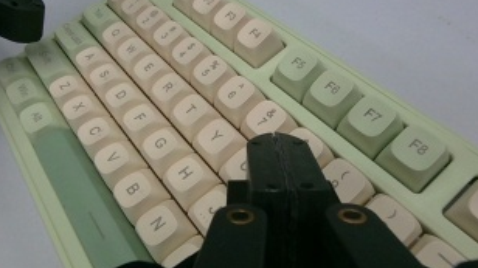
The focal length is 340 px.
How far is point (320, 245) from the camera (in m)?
0.076
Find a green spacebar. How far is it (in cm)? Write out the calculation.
Position in the image: (114, 247)
Endpoints: (67, 215), (107, 191)
Size in the image = sqrt((107 - 67)**2 + (215 - 191)**2) = 47 px
Physical size ~ 1.8 cm
Distance from the camera = focal length * physical size / size in the image = 340 * 1.8 / 47 = 13.0 cm
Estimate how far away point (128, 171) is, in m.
0.137
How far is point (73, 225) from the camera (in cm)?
13.0
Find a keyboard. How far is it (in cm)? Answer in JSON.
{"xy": [134, 99], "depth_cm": 15.6}
